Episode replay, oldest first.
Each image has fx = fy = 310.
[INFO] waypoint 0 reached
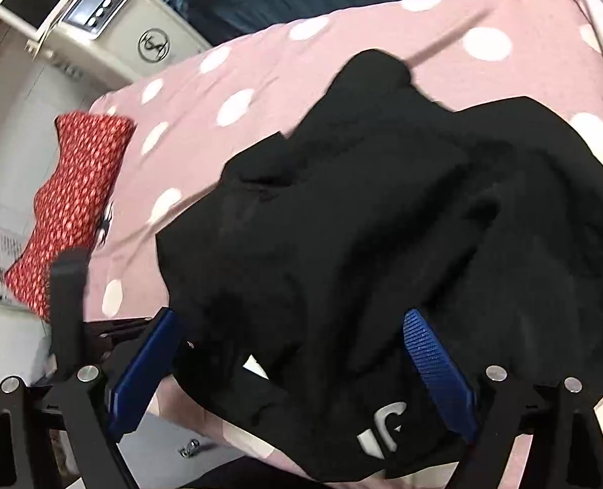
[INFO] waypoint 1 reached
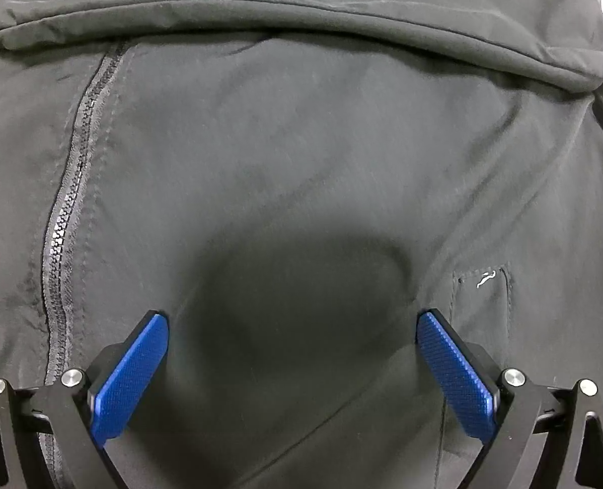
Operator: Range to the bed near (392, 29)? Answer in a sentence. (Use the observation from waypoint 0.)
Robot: Seen from the camera, the bed near (392, 29) lies at a depth of 351 mm.
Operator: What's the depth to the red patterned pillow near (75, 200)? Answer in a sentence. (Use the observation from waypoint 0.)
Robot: The depth of the red patterned pillow near (75, 200) is 492 mm.
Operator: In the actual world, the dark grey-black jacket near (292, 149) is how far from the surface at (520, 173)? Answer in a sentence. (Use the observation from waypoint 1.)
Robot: distance from the dark grey-black jacket near (292, 149) to the surface at (520, 173) is roughly 108 mm
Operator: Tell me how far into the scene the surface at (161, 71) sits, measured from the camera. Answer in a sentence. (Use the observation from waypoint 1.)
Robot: From the lens, the surface at (161, 71) is about 104 mm away.
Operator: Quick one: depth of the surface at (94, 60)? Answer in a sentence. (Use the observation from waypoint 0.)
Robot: The camera's distance to the surface at (94, 60) comes out to 717 mm.
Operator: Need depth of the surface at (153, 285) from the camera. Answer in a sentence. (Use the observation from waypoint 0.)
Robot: Seen from the camera, the surface at (153, 285) lies at a depth of 418 mm.
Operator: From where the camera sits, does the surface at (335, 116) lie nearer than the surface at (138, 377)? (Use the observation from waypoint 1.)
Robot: No
